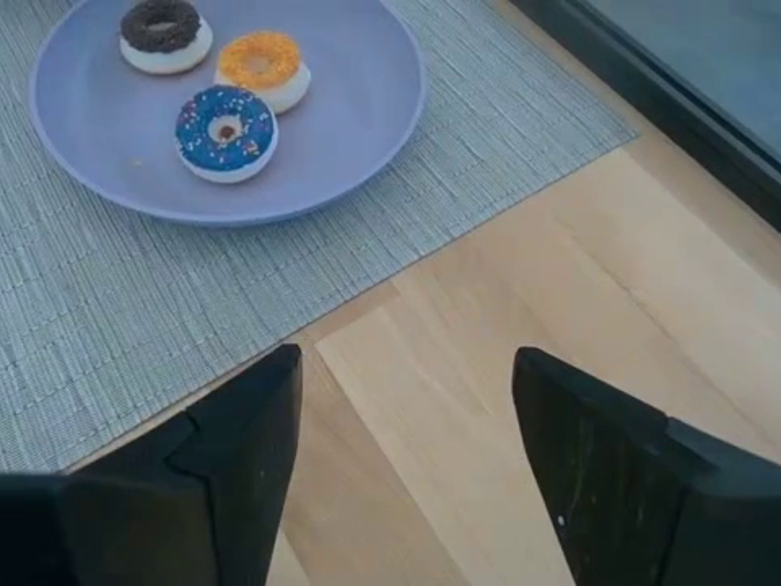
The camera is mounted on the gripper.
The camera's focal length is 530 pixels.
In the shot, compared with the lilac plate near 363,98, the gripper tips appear lower.
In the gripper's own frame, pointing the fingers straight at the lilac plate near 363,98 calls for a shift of 10 mm to the left and 54 mm up.
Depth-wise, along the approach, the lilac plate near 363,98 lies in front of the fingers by 218 mm.
